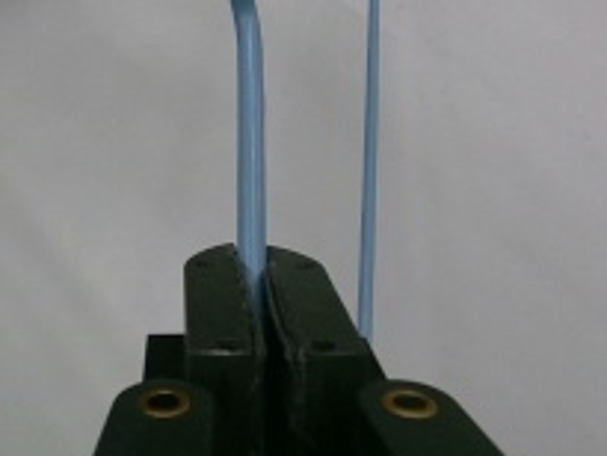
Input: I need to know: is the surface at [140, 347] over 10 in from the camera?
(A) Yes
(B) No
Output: B
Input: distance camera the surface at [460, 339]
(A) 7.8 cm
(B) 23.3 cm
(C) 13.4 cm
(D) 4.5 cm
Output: B
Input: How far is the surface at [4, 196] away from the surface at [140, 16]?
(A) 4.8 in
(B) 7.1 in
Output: A
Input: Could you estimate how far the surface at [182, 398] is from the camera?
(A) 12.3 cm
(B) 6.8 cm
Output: B
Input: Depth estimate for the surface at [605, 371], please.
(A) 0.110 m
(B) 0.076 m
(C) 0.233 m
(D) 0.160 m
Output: C
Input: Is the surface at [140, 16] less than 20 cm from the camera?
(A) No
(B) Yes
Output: A
